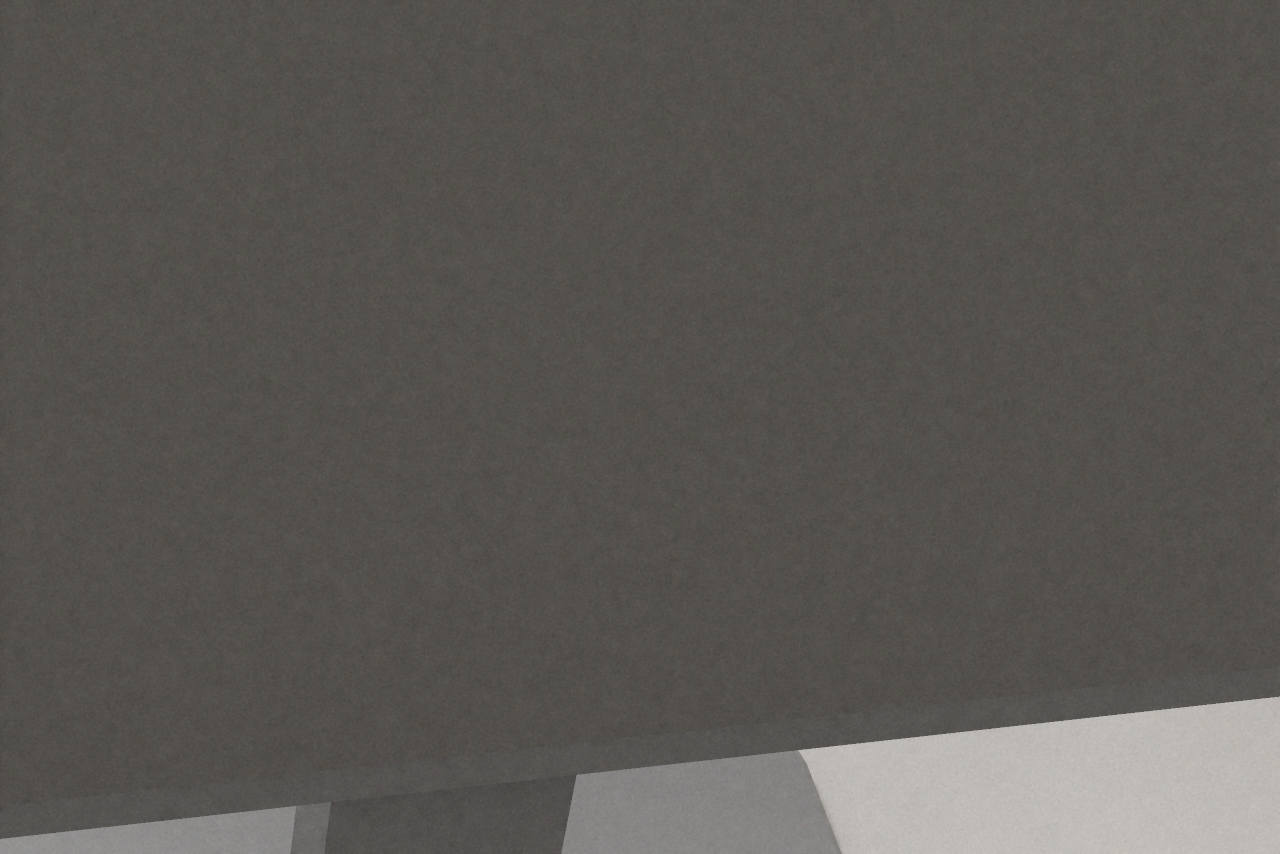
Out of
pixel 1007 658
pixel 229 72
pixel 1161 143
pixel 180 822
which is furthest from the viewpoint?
pixel 180 822

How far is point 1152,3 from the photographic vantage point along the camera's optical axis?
29.28 inches

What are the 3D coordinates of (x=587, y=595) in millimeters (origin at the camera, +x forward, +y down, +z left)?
(818, 35, 11)

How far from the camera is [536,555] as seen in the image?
0.805 m

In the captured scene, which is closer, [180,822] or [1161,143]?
[1161,143]

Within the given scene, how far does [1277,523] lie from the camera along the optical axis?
2.825ft

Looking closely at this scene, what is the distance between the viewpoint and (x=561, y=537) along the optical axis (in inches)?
31.64

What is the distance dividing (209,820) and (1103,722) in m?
0.234

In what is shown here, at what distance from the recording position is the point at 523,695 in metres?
0.835

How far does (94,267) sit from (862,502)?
0.181 meters

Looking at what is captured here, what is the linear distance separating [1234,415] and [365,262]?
0.201 m

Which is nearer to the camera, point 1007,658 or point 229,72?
point 229,72

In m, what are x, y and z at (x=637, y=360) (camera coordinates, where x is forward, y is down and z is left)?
(0.774, -0.013, 0.000)

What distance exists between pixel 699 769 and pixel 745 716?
4.56 inches

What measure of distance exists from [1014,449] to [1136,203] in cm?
6.7

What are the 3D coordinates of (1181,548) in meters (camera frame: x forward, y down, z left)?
(0.858, 0.026, -0.116)

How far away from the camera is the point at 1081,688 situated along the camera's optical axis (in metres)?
0.884

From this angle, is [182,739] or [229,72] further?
[182,739]

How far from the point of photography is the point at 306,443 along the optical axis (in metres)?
0.766

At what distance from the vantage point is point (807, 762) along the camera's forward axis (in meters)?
0.993

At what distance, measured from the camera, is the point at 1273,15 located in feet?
2.475

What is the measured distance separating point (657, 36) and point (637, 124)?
2.0cm

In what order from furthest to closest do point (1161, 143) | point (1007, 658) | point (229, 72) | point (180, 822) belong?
point (180, 822) > point (1007, 658) > point (1161, 143) > point (229, 72)
